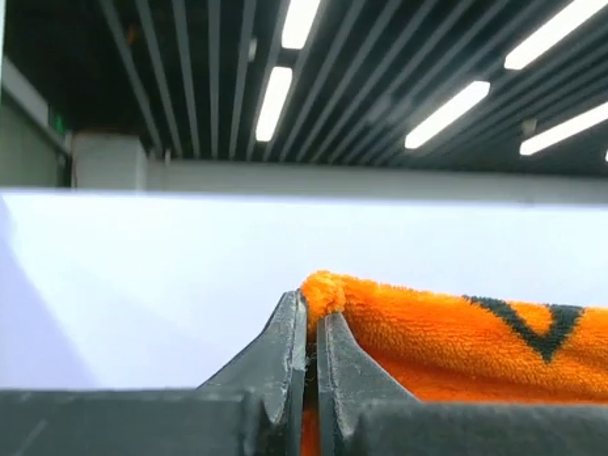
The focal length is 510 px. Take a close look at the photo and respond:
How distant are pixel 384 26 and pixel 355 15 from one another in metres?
0.177

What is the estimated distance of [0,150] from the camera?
2.782 meters

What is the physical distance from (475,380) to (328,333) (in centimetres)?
7.9

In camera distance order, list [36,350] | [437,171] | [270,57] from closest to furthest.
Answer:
[36,350], [270,57], [437,171]

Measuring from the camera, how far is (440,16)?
2.317 meters

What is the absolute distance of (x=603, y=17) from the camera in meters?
2.274

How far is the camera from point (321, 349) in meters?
0.100

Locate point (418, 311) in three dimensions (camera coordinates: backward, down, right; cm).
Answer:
(-15.8, 2.6, 3.6)

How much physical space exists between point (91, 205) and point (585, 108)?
3322 mm

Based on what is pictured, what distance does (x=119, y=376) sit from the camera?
0.681 m

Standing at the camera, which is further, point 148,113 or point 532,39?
point 148,113

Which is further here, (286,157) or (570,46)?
(286,157)

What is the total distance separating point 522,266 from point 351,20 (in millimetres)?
1850

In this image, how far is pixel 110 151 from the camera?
3.926 metres

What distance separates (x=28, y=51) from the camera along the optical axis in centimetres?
276.1

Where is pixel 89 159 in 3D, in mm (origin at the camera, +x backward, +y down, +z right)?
(-3890, -516, -1614)

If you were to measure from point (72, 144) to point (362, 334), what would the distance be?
4.170 metres

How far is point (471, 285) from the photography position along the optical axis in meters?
0.780

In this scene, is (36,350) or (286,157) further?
(286,157)

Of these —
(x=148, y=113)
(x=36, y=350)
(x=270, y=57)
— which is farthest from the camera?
(x=148, y=113)

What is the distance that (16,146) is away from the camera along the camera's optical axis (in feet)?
9.794

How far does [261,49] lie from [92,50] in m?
0.918

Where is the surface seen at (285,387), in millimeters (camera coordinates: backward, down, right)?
(-80, 25, -3)
